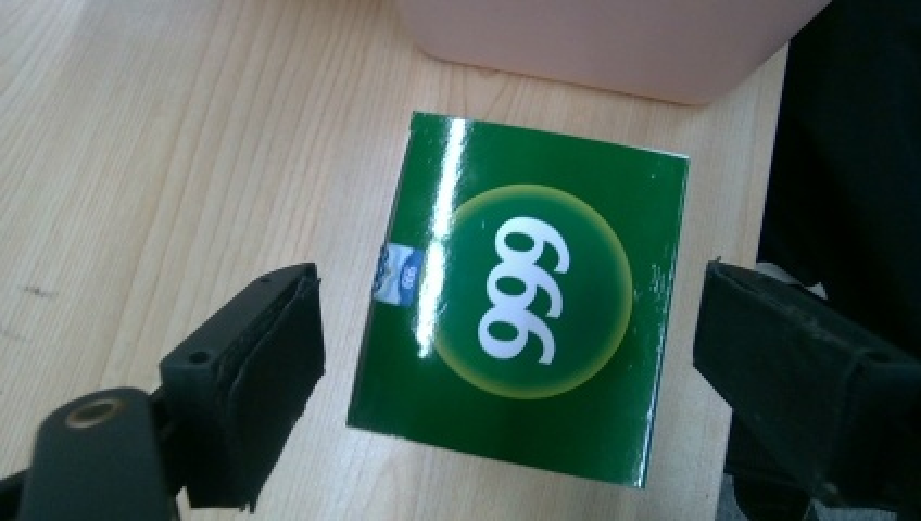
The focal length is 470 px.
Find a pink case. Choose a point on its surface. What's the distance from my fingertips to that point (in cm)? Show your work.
Where the fingertips would meet: pixel (503, 287), depth ≈ 11.2 cm
Pink case: pixel (607, 42), depth ≈ 17.1 cm
Ahead = object depth − fingertip depth = 17.1 − 11.2 = 5.9 cm
Right of the fingertips ≈ 4.4 cm
Down from the fingertips ≈ -8.6 cm
Straight-line distance = √(ahead² + right² + down²) = √(5.9² + 4.4² + (-8.6)²) = 11.3 cm
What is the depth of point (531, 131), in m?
0.127
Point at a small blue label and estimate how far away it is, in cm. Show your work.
Location: (398, 270)
Opposite edges: (391, 304), (404, 245)
Span in the image = √((404 − 391)² + (304 − 245)²) = 60 px
True span ≈ 1.6 cm
Distance from the camera = focal length × true span / span in the image = 470 × 1.6 / 60 = 12.5 cm
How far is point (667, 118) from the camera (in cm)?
20.2
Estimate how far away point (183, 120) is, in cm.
21.6
